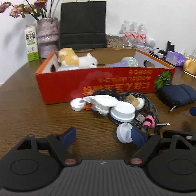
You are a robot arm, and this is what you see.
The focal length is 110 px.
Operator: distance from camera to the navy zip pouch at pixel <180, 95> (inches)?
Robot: Close to 8.5in.
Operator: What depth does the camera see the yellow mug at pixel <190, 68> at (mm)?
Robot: Depth: 443mm.
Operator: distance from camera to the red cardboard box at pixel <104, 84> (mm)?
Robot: 225mm from the camera.
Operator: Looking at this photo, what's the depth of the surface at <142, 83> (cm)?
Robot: About 24.4cm from the camera.
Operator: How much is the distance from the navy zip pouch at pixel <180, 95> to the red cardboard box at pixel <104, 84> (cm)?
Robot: Just about 18.1cm.
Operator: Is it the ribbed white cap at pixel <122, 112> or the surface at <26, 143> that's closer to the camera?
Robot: The surface at <26, 143>, I think.
